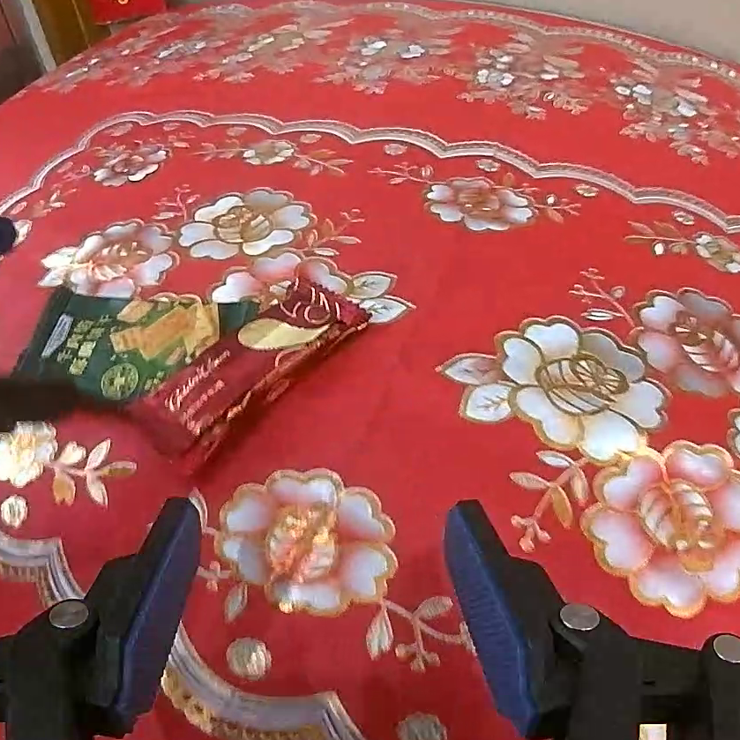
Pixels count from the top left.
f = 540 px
Question: Would turning the camera left swing it away from or toward the red floral cloth near (x=668, y=321)?
Answer: away from

Question: If some code reports x(the maroon wafer packet near (x=250, y=365)) > x(the green packet near (x=118, y=349)) for this photo, which way across the image, right or left, does its x-axis run?
Answer: right

Question: One statement says the green packet near (x=118, y=349) is right of the image centre; another says it is left. Which should be rejected, the first or the second?
Answer: the first

